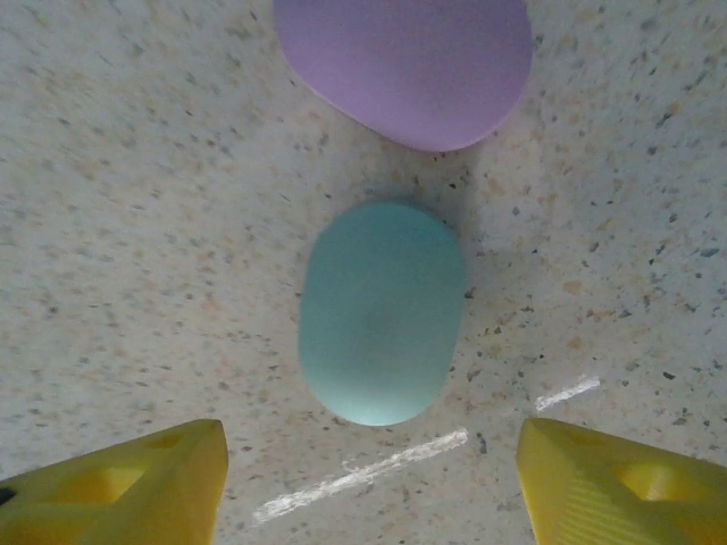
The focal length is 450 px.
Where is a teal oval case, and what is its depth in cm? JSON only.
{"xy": [382, 313], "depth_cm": 10.8}
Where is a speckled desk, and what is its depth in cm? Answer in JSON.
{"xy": [138, 227], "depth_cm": 14.1}
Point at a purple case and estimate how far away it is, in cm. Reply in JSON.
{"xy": [409, 68], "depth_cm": 9.5}
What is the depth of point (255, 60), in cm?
12.3
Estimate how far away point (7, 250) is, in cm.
14.9
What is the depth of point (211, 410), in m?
0.153
